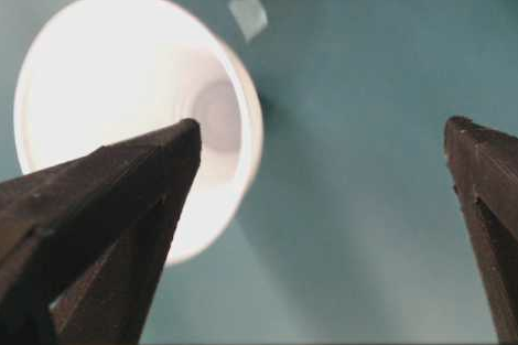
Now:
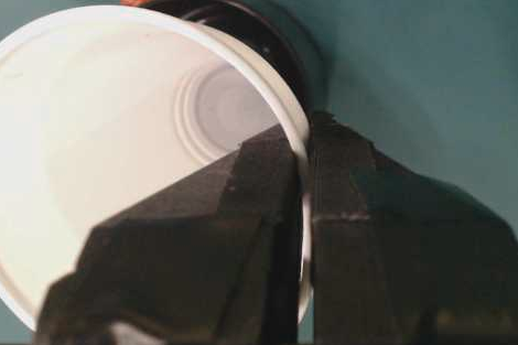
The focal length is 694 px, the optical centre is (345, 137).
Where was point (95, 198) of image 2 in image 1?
out of view
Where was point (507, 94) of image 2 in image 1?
out of view
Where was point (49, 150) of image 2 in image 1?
out of view
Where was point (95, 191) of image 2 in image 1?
out of view
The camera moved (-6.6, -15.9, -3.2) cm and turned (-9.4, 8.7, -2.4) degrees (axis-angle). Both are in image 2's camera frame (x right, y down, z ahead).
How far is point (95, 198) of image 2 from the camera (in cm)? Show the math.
Match in image 1: out of view, so can't triangulate
Depth by eye ≈ 15.3 cm
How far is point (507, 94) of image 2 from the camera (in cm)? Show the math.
Match in image 1: out of view, so can't triangulate
Depth by eye ≈ 26.6 cm
